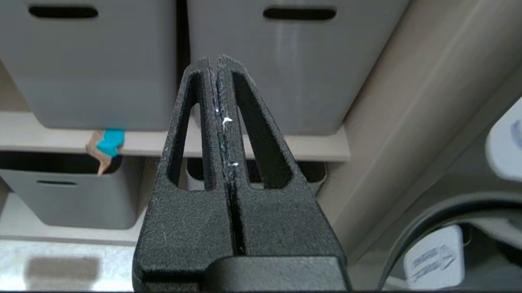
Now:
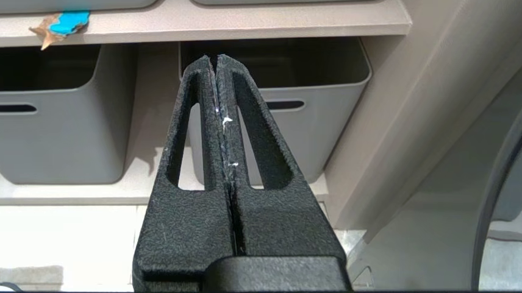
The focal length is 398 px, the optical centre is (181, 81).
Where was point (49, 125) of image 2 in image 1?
[84, 193]
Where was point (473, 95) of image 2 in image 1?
[388, 210]
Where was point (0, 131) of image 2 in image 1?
[45, 194]
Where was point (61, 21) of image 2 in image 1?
[105, 138]
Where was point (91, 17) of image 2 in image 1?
[126, 135]
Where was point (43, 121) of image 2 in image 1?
[81, 191]
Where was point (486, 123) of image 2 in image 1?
[384, 242]
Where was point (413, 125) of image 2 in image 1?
[352, 219]
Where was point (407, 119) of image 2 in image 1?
[347, 215]
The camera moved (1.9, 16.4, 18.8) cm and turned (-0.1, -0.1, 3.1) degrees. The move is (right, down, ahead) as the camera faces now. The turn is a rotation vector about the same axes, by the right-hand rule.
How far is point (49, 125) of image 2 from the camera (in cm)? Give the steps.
Same point in image 1: (84, 193)
Lens distortion: small
With the camera's turn undone = (84, 193) rotated by (0.1, 0.1, -3.1) degrees = (91, 197)
Shift in y = 197 - 125 = 72 px
Pixels from centre = 197 - 81 = 116 px
Depth = (focal length · move down - pixels from centre · move ahead) / shift = (398 · 16.4 - 116 · 18.8) / 72 = (6527.2 - 2180.8) / 72 = 4346.4 / 72 = 60.4 cm
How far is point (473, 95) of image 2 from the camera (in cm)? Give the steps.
Same point in image 1: (388, 210)
Lens distortion: small
With the camera's turn undone = (388, 210) rotated by (0.1, 0.1, -3.1) degrees = (395, 198)
Shift in y = 198 - 95 = 103 px
Pixels from centre = 198 - 81 = 117 px
Depth = (focal length · move down - pixels from centre · move ahead) / shift = (398 · 16.4 - 117 · 18.8) / 103 = (6527.2 - 2199.6) / 103 = 4327.6 / 103 = 42.0 cm
